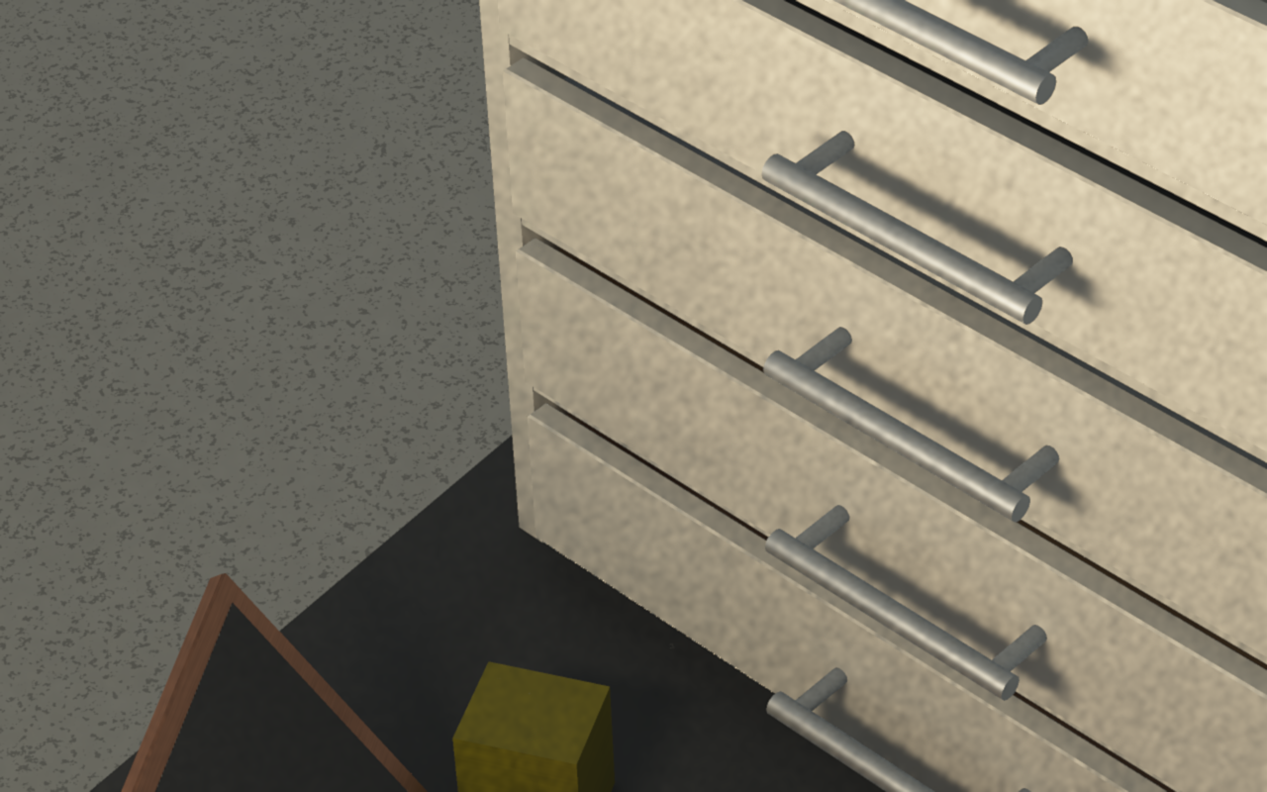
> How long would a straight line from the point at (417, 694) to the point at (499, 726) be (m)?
0.11 metres.
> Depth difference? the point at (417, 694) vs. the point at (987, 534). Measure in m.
0.20 metres.
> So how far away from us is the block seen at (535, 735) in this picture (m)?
1.43 metres.
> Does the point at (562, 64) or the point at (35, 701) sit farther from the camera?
The point at (35, 701).
